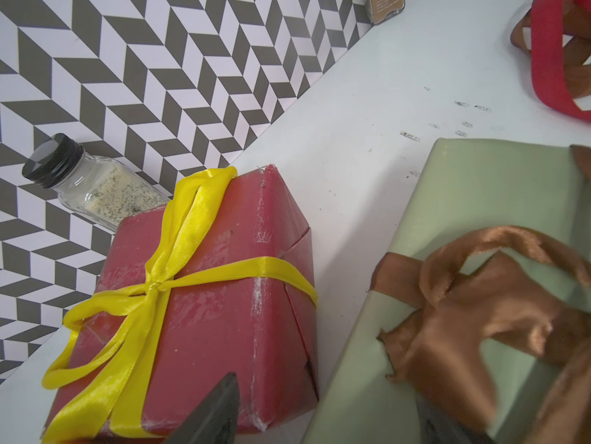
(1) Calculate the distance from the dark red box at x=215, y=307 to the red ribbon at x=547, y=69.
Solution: 31.1 cm
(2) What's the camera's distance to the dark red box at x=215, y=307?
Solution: 12.6 cm
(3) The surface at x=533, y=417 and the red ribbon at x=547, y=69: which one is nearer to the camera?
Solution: the surface at x=533, y=417
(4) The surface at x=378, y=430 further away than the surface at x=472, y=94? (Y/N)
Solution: N
